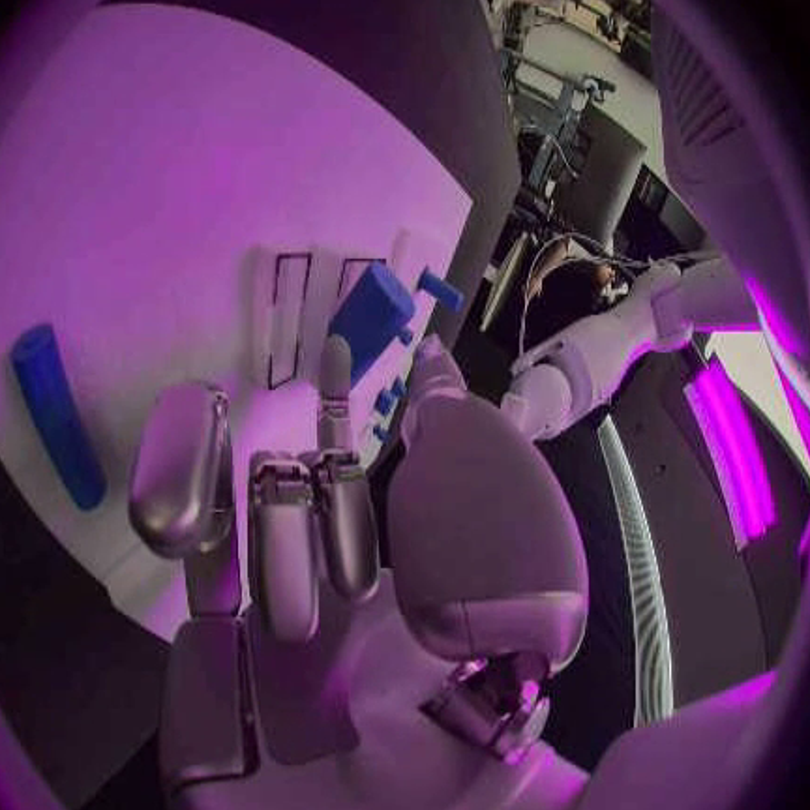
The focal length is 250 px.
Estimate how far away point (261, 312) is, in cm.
10.5
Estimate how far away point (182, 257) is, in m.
0.065
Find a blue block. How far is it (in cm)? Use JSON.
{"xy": [379, 306], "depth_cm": 11.7}
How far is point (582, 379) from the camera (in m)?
0.291
